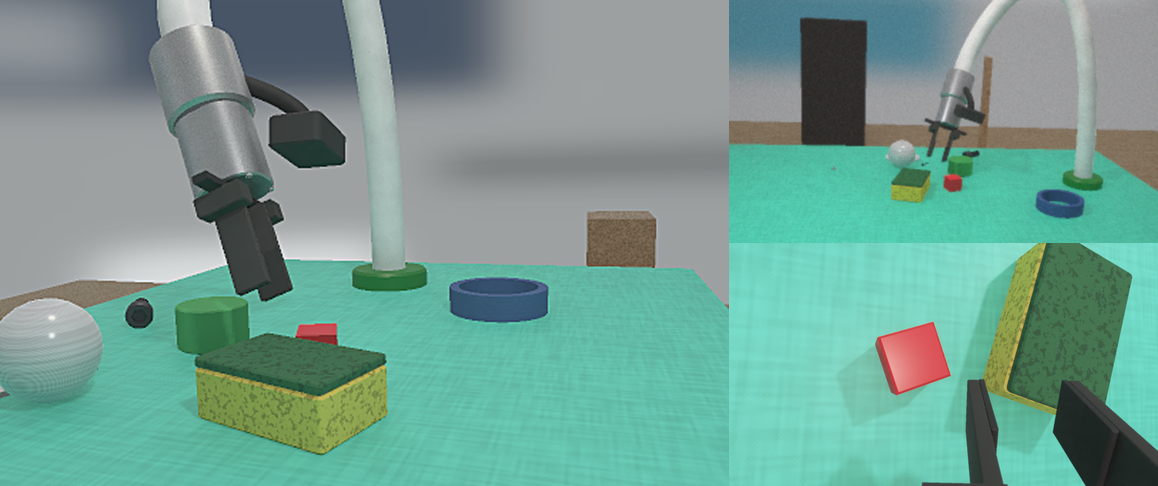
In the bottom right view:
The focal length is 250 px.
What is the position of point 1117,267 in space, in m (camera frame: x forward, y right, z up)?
(0.155, 0.106, 0.059)

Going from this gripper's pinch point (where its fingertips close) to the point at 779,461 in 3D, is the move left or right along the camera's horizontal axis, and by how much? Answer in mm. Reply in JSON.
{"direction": "left", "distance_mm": 114}

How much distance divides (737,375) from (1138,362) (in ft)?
0.899

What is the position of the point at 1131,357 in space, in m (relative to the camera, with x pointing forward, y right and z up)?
(0.206, 0.153, 0.006)

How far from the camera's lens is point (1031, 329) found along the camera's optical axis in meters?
0.134

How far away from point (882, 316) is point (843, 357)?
0.105ft

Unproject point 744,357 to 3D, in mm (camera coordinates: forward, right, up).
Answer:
(127, -99, 3)

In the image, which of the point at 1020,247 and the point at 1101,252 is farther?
the point at 1101,252

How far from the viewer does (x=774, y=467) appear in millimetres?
128

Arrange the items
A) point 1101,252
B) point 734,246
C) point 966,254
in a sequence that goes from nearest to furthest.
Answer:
point 734,246 → point 966,254 → point 1101,252

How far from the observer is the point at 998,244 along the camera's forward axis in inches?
6.87

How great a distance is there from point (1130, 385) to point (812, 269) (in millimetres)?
240

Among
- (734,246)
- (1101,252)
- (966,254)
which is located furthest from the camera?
(1101,252)

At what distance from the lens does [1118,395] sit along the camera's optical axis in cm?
19.9

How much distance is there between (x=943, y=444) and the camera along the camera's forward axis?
0.155 meters

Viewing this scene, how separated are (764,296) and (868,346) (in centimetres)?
5.7

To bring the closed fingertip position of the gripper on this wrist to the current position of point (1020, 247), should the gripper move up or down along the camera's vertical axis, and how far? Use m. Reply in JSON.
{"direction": "up", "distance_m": 0.099}

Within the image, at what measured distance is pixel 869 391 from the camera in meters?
0.144

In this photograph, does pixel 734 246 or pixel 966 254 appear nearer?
pixel 734 246

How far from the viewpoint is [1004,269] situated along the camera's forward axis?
0.574ft

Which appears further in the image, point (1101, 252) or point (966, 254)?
point (1101, 252)

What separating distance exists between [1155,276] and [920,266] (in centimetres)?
20.8

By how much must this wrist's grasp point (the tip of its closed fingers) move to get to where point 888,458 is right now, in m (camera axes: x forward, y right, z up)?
(0.044, -0.061, -0.037)

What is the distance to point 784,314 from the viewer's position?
133 millimetres

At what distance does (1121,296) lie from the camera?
0.154 metres

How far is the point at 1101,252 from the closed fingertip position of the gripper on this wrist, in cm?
17.5

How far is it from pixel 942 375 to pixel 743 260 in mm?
116
